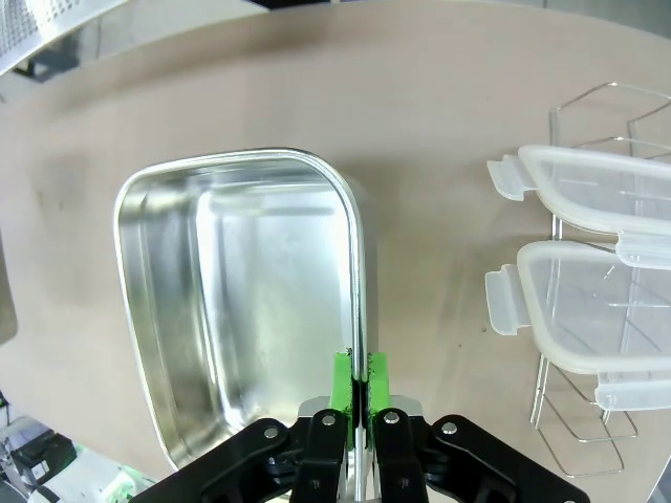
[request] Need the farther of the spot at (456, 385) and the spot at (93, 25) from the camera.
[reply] the spot at (93, 25)
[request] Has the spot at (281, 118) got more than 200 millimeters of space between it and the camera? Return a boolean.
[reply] true
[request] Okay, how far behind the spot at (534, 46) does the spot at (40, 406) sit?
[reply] 251 millimeters
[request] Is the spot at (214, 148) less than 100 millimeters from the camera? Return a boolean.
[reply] false
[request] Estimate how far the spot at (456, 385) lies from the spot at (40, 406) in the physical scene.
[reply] 706 millimeters
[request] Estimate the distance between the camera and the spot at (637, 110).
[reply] 254 millimeters
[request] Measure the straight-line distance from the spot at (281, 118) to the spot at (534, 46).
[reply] 245 millimeters
